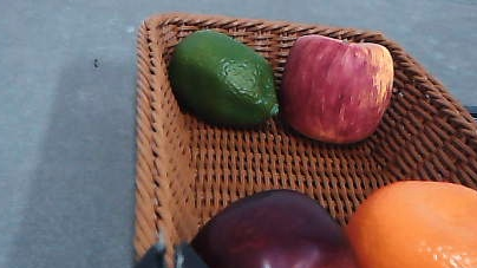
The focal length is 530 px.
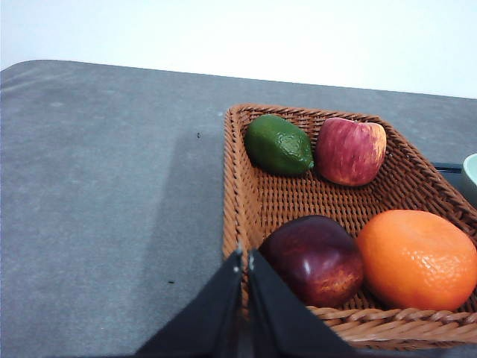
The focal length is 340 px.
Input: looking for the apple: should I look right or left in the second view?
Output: right
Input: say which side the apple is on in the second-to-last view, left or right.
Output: right
